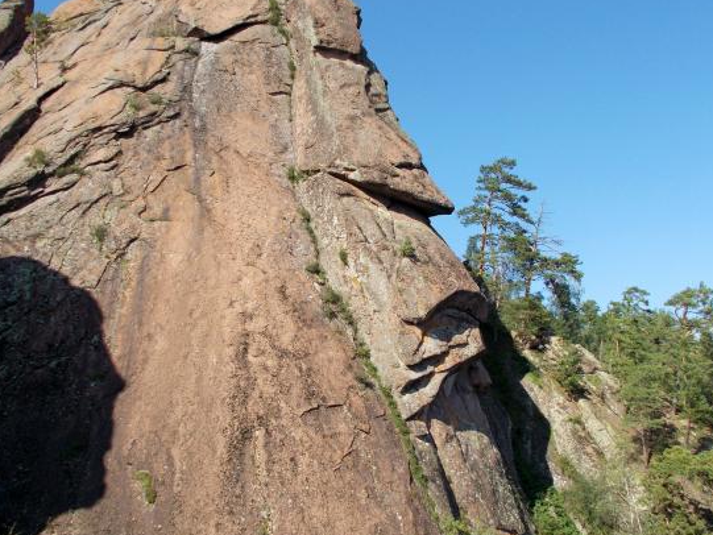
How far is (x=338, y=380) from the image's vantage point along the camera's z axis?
17039 mm

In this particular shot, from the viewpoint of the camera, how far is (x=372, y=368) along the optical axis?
18.0 metres

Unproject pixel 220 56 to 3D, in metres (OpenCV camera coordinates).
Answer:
(-5.77, -8.98, 24.53)

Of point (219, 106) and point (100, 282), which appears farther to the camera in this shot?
point (219, 106)

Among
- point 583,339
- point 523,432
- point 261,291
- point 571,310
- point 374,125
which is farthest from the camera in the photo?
point 583,339

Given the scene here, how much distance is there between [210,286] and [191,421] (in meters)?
4.45

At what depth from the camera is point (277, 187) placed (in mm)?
21302

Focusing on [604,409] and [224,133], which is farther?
[604,409]

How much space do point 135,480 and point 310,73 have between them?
16578 millimetres

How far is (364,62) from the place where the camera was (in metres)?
25.4

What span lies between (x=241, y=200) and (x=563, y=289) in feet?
98.5

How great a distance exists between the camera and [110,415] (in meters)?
15.8

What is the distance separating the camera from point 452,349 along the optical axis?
61.5 feet

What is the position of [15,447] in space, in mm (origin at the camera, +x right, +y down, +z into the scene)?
(-8773, 4621, 14780)

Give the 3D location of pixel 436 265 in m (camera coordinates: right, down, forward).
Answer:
(2.67, -0.07, 19.28)

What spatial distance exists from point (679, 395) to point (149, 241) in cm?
3063

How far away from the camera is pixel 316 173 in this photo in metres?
21.3

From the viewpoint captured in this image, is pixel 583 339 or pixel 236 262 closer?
pixel 236 262

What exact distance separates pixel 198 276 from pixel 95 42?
53.9 ft

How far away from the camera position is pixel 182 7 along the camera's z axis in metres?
26.3

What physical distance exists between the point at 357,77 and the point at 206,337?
40.8 ft

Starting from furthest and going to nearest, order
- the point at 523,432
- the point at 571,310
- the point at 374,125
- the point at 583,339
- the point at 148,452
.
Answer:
the point at 583,339 → the point at 571,310 → the point at 523,432 → the point at 374,125 → the point at 148,452

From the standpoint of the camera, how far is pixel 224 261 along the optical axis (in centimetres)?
1882
